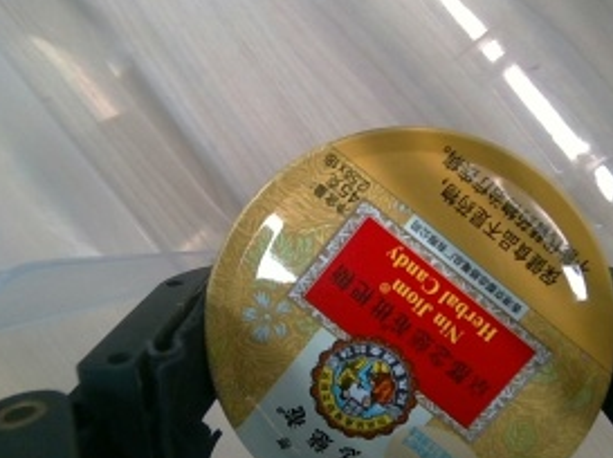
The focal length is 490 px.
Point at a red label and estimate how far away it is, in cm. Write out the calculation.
Pixel: (382, 292)
Opposite edges: (337, 257), (501, 390)
Span in pixels = √((501 − 337)² + (390 − 257)²) = 211 px
Physical span ≈ 3.2 cm
Depth = focal length × physical span / span in pixels = 490 × 3.2 / 211 = 7.4 cm
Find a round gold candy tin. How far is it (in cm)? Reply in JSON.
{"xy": [412, 319], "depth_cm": 7.2}
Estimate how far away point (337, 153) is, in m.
0.071
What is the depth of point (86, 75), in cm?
15.5
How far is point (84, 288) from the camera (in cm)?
15.8
